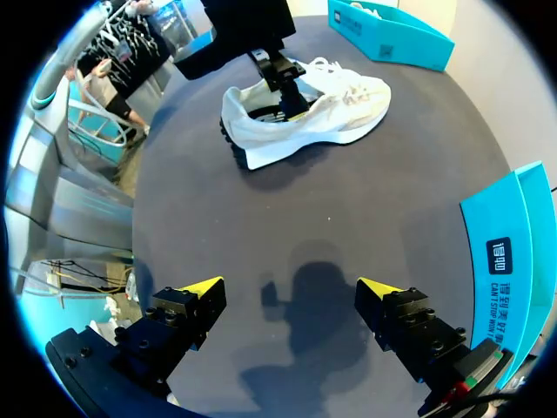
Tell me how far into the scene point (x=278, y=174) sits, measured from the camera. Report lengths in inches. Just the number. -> 10.7
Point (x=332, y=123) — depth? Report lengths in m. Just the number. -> 0.226
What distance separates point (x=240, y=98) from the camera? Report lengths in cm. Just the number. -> 21.2
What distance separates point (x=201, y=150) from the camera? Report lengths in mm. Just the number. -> 307
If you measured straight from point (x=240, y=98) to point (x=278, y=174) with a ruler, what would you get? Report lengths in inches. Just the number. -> 5.0
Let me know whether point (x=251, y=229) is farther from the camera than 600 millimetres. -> Nope.
